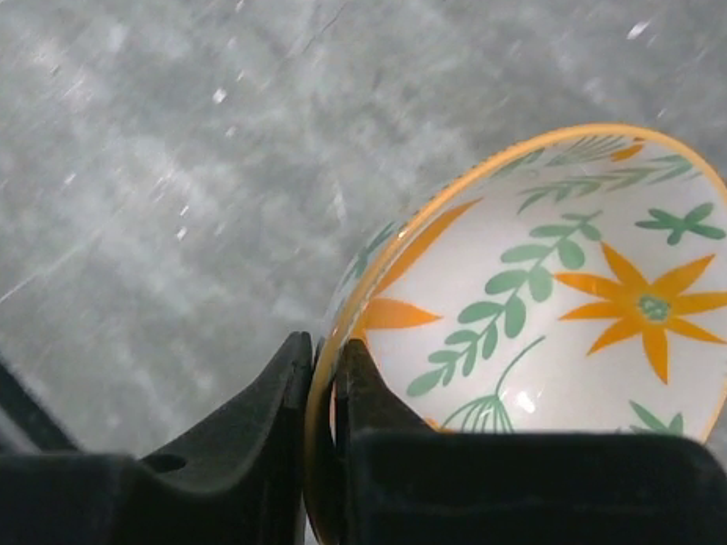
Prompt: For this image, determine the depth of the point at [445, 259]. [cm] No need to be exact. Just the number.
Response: 17

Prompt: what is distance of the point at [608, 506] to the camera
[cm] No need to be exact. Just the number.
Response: 3

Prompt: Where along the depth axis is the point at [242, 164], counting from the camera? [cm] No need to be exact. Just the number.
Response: 19

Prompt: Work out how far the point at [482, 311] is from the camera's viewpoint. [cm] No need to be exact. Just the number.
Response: 18

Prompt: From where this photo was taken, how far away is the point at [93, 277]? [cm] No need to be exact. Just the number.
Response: 20

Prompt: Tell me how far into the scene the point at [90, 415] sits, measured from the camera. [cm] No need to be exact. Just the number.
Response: 22

